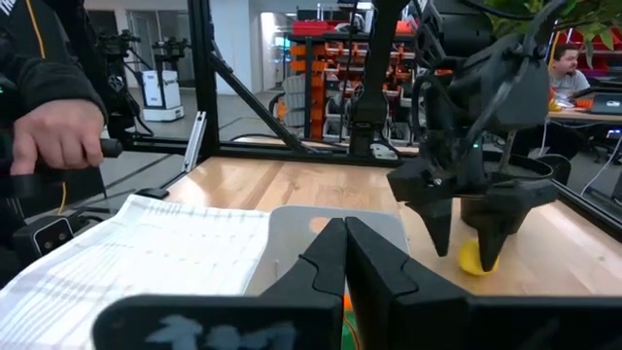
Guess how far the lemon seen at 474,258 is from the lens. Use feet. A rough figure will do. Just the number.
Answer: 1
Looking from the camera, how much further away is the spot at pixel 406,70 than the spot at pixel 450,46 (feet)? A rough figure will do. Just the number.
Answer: 5
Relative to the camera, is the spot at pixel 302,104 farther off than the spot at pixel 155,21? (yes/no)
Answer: no
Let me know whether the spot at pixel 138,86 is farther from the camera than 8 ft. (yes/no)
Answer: yes
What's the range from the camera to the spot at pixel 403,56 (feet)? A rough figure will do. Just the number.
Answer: 6
